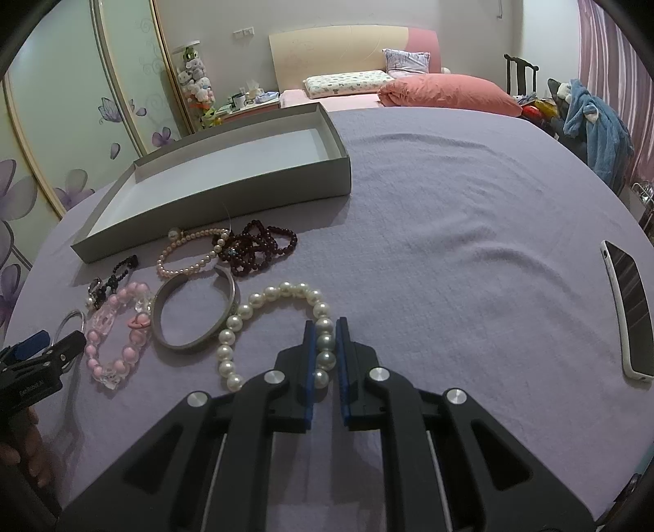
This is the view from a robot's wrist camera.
What distance is pixel (506,292) from the camera at? Measure in millimeters. A rough figure will do. Answer in JSON.
Answer:
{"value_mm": 127}
please estimate depth for pixel (219,403)
Measure in millimeters. A rough figure will do. Answer in JSON.
Answer:
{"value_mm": 64}
Under 80 millimetres from the camera, pixel (319,223)? Answer in JSON.
Answer:
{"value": false}
In this photo, does pixel (139,424) lie less than 50 millimetres from the point the shot was taken from? Answer in JSON.
Answer:
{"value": false}
